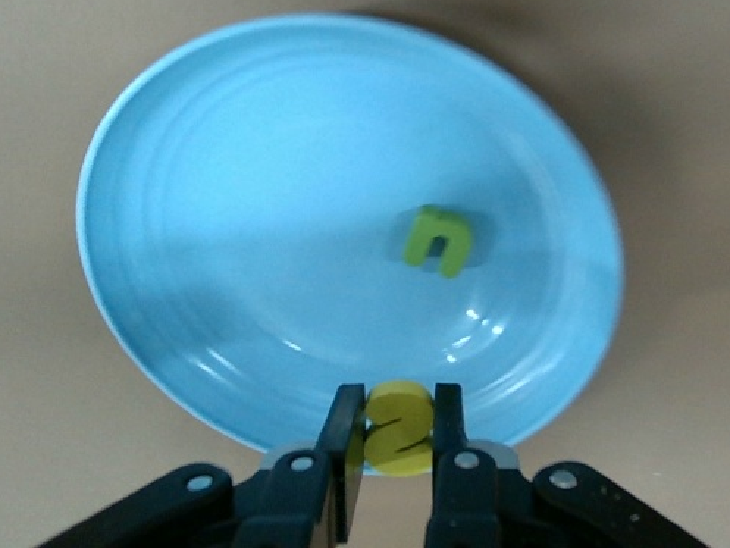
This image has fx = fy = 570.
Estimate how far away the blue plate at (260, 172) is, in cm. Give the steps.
Real span ~ 18.9 cm
Edges: (78, 236), (614, 224)
Span in pixels = sqrt((614 - 78)**2 + (236 - 224)**2) = 536 px
Depth = focal length * real span / span in pixels = 570 * 18.9 / 536 = 20.1 cm
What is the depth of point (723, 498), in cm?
27.7
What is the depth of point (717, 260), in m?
0.217
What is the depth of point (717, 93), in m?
0.189
